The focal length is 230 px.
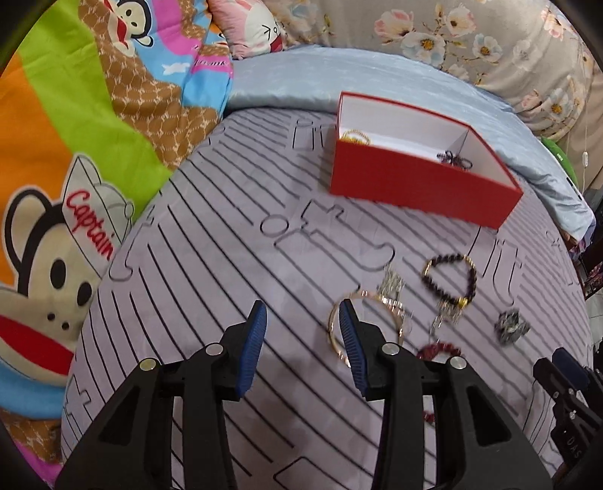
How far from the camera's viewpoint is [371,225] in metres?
0.213

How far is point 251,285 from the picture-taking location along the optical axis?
0.568ft

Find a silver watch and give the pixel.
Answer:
[511,328]

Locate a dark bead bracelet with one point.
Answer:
(450, 275)

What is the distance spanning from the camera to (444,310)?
16.3 cm

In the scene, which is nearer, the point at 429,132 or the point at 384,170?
the point at 384,170

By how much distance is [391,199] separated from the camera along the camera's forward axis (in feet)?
0.736

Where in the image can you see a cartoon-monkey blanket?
[75, 158]

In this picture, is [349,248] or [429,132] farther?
[429,132]

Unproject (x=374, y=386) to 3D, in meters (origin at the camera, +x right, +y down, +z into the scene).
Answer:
(0.023, 0.046, 0.062)

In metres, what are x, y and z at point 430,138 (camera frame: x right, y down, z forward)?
(0.214, -0.178, 0.314)

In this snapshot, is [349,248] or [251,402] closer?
[251,402]

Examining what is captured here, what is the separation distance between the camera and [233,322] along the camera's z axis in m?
0.156

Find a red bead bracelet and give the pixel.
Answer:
(439,349)

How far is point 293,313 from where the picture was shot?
6.38 inches

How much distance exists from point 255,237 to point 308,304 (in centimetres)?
7.6

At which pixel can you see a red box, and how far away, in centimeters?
(422, 181), 19.6 centimeters

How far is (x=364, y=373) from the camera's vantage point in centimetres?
6.8

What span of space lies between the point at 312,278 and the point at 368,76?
1.946 ft

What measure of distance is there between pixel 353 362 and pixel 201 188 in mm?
231

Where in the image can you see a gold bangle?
(371, 300)

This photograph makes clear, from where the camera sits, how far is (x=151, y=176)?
0.256 metres

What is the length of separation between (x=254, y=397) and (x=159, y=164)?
0.336 meters
